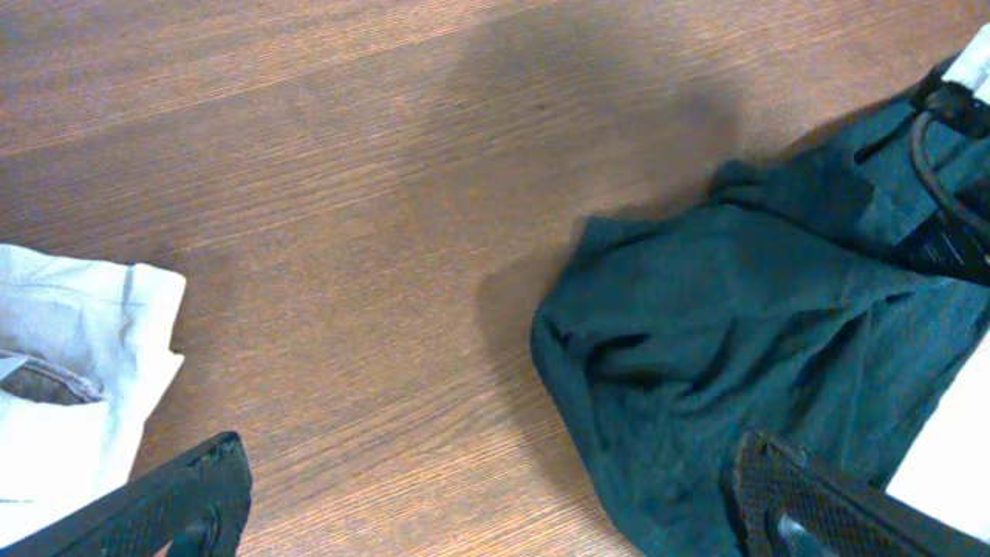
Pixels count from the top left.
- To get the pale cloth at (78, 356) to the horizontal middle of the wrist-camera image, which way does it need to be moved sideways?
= right
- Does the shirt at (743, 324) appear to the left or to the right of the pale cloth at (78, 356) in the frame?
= right
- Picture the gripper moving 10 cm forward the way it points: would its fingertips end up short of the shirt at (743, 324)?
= Yes.
